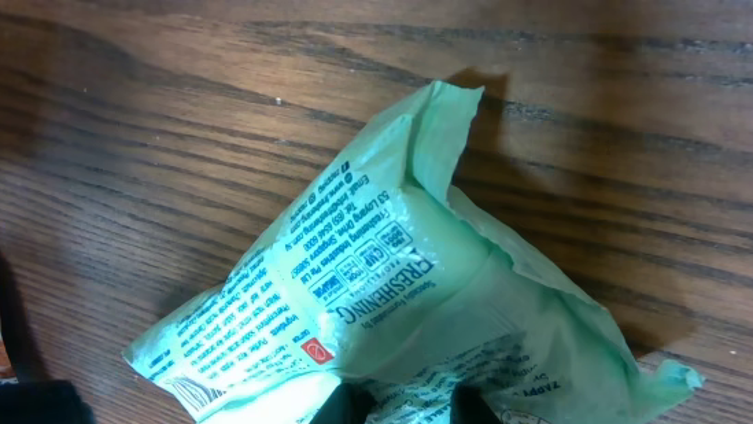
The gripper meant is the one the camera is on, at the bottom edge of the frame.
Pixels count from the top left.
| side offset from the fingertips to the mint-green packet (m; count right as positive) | -0.004 |
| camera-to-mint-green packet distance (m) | 0.072 |
